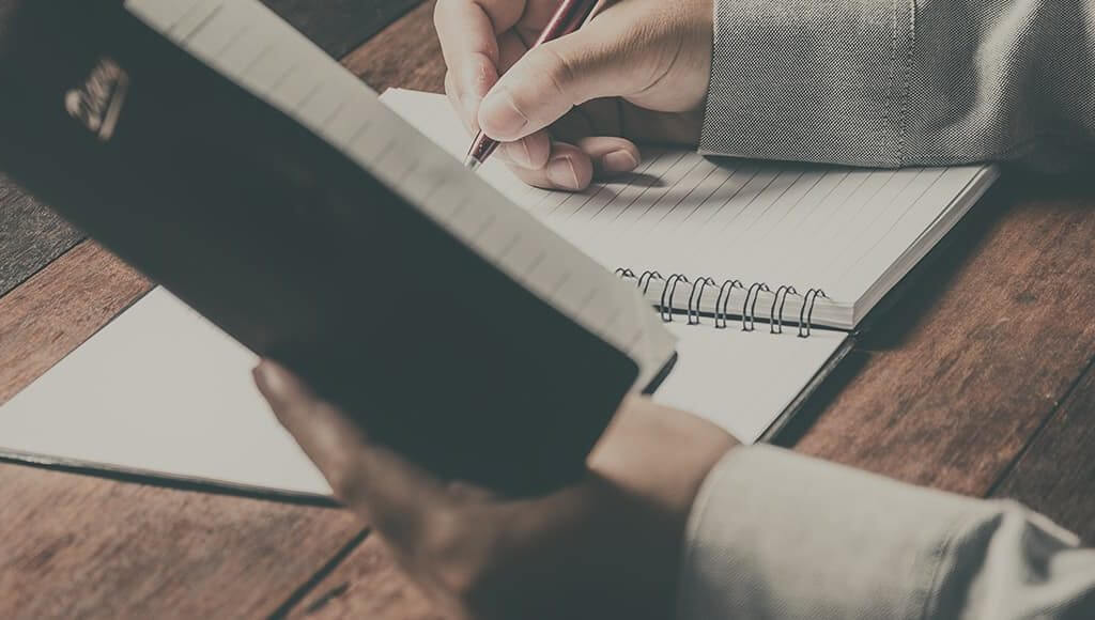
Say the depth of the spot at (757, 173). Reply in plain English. In camera coordinates, the spot at (757, 173) has a depth of 31 inches.
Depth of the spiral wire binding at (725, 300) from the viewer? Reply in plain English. Looking through the camera, the spiral wire binding at (725, 300) is about 27 inches away.
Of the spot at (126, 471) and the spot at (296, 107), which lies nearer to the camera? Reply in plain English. Comparing the spot at (126, 471) and the spot at (296, 107), the smaller distance from the camera belongs to the spot at (296, 107).
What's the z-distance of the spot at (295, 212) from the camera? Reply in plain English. Seen from the camera, the spot at (295, 212) lies at a depth of 20 inches.
